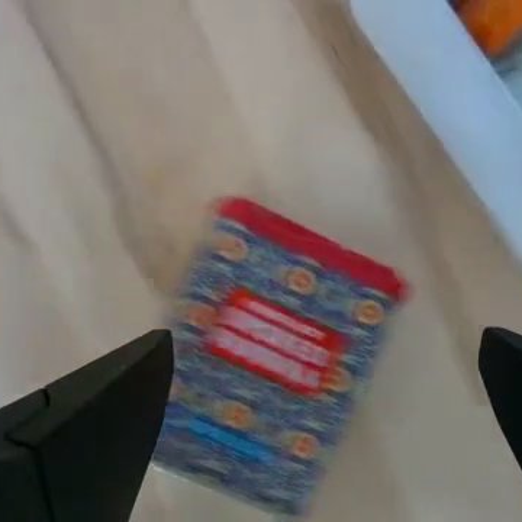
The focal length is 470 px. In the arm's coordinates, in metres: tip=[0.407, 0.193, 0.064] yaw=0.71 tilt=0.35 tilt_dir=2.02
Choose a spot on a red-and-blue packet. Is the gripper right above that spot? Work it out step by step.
Red-and-blue packet: at (280, 353)
Where the gripper would land: (311, 329)
Gap right in the image: about -0.009 m
Gap up in the image: about -0.007 m
Image right, in the arm's axes = (cos(yaw), sin(yaw)) = (cos(0.71), sin(0.71)) = (0.758, 0.652)
Image up, in the arm's axes = (-sin(yaw), cos(yaw)) = (-0.652, 0.758)
Move = gap right * image right + gap up * image up = -0.009 * (0.758, 0.652) + (-0.007) * (-0.652, 0.758) = (-0.002, -0.011) m
New position = tip + move = (0.407, 0.193) + (-0.002, -0.011) = (0.405, 0.182) m
Distance to move = sqrt((-0.002)^2 + (-0.011)^2) = 0.011 m
Lined up (within 0.02 m)? 0.011 < 0.02, so yes
